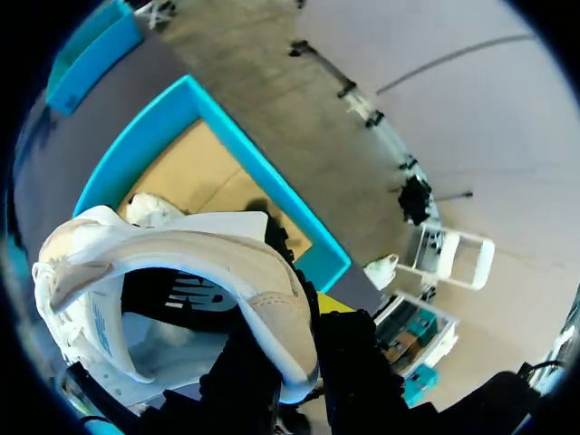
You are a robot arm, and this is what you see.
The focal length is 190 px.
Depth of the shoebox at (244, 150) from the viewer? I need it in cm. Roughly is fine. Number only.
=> 23
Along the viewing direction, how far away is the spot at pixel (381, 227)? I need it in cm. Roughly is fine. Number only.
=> 143
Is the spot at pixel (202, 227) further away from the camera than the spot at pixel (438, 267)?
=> no
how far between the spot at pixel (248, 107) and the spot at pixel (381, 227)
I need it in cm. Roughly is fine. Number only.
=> 130
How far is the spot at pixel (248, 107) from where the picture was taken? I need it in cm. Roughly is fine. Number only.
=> 100
